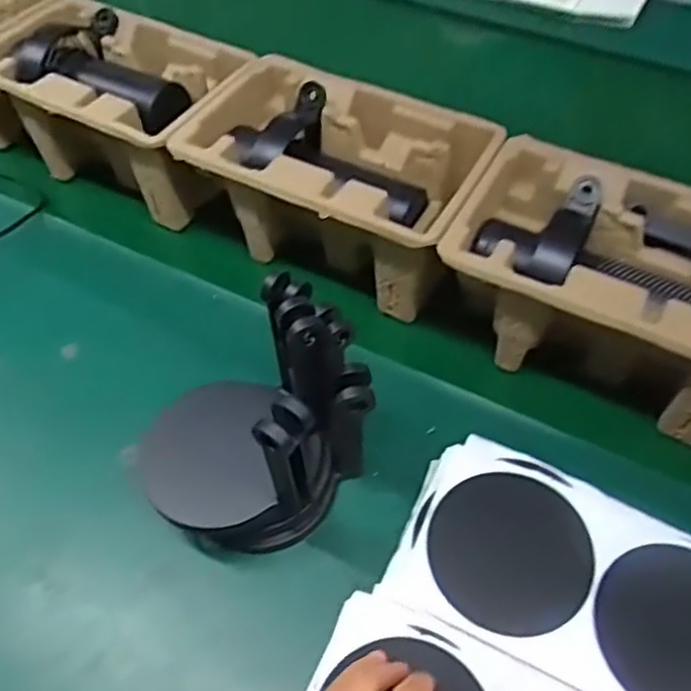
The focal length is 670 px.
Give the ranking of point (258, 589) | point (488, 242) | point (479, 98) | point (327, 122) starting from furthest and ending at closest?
point (479, 98)
point (327, 122)
point (488, 242)
point (258, 589)

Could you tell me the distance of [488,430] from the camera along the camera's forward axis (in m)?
0.473

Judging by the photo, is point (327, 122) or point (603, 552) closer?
point (603, 552)

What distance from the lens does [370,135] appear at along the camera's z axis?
0.563m

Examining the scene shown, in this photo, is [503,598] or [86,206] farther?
[86,206]

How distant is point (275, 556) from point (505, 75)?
0.836 meters

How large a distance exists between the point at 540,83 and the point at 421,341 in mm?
595

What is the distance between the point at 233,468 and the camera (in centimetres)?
41.3

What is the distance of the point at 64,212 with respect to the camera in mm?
621

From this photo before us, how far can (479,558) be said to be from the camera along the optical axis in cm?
38.8

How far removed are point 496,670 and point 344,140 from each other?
0.393 metres

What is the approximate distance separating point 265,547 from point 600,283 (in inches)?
10.50

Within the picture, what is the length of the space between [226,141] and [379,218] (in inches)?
5.66

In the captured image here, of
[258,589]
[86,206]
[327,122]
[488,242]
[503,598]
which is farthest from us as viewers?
[86,206]

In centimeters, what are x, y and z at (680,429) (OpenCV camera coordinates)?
(23.1, 5.8, 46.0)

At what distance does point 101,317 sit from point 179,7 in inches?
40.45

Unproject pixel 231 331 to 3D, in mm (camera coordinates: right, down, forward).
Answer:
(-87, -11, 514)

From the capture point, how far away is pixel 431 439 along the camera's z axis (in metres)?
0.470

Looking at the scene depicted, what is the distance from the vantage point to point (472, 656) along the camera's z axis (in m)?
0.365

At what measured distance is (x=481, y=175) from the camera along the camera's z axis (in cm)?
49.0

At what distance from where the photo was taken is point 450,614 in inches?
14.79

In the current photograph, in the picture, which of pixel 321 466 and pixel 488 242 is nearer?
pixel 321 466

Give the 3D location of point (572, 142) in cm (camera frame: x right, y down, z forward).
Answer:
(31.8, -28.4, 93.8)
